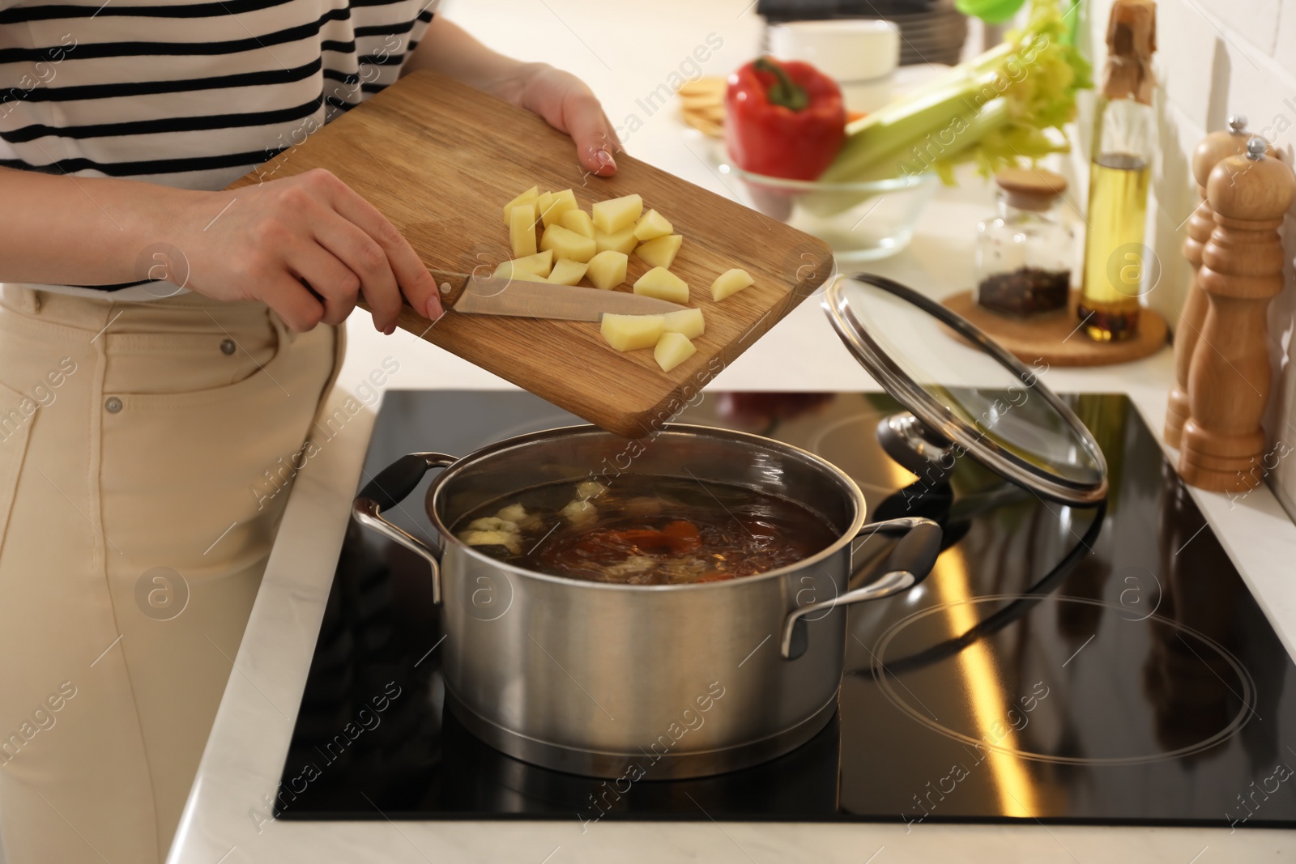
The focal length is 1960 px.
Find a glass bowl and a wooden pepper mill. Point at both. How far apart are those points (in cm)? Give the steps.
Glass bowl: at (842, 209), depth ≈ 157.3 cm
Wooden pepper mill: at (1194, 255), depth ≈ 120.8 cm
Offset across the image ≈ 19.4 cm
Depth offset = 157.3 − 120.8 = 36.5 cm
Straight-line distance = √(offset across the image² + depth offset²) = √(19.4² + 36.5²) = 41.3 cm
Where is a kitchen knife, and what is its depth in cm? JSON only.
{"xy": [538, 298], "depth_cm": 104.0}
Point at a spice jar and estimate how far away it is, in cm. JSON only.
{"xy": [1025, 246], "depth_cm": 145.2}
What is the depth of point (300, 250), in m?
0.98
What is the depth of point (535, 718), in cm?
96.5
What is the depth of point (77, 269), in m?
1.02
